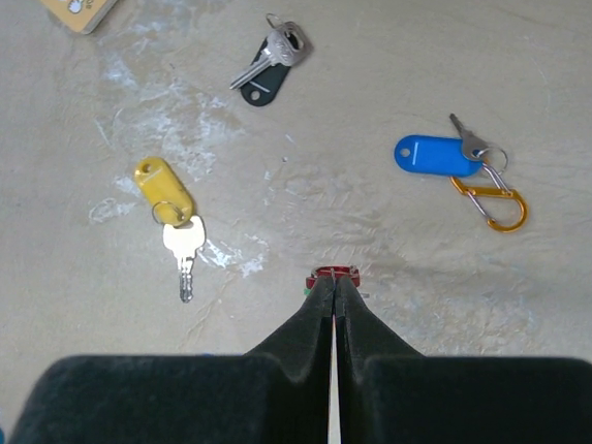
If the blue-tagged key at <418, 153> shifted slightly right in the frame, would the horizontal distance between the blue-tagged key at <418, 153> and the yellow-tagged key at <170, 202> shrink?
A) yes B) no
B)
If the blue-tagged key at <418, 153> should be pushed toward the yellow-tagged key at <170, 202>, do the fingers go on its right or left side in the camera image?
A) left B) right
B)
